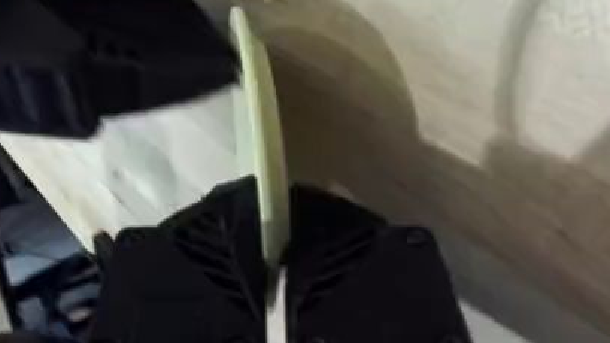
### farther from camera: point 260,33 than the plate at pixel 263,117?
Yes

